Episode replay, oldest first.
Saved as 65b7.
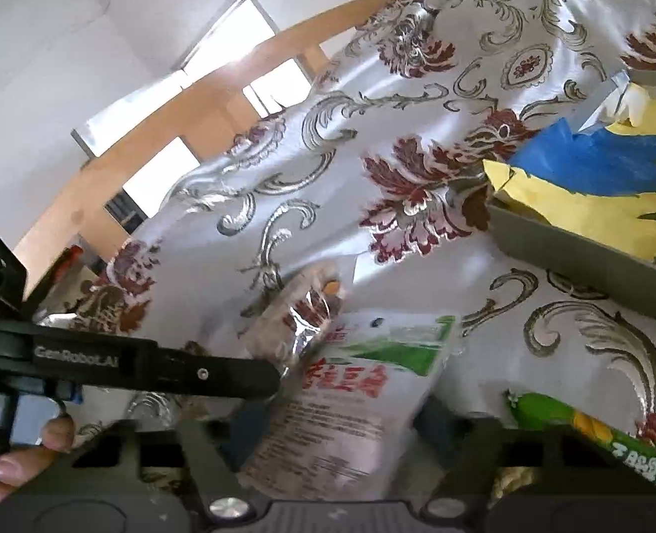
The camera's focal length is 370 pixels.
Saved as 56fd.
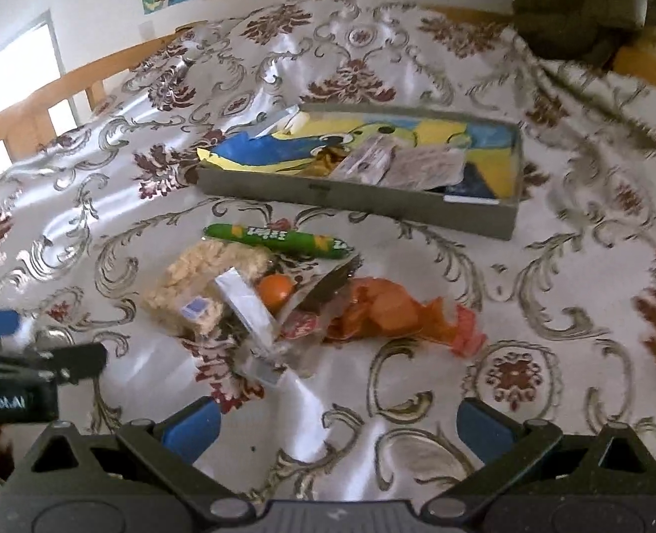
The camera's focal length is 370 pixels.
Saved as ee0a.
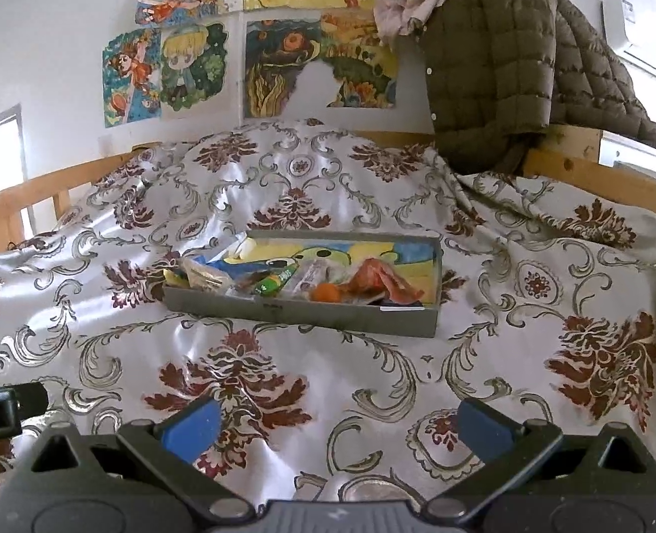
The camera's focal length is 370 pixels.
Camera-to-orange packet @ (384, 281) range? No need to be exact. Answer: 16 inches
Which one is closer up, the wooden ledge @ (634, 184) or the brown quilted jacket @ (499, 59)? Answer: the wooden ledge
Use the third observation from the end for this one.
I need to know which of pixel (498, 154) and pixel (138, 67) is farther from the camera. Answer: pixel (138, 67)
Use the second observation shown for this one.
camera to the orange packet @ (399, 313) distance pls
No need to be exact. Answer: 9 inches
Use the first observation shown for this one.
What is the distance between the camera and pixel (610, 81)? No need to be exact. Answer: 9 inches
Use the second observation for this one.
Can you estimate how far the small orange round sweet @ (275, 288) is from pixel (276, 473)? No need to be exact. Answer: 6 inches
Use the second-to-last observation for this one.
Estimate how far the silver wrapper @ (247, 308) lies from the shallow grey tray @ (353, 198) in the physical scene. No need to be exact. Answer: 6 inches
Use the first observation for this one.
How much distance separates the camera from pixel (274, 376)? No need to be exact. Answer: 6 inches
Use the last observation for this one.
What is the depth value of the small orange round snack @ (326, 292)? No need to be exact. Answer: 17 inches
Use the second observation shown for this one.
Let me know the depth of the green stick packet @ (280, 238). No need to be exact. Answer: 13 inches
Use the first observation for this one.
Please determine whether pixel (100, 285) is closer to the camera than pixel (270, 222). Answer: no
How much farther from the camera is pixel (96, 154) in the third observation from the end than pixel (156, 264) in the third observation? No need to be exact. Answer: 32 inches
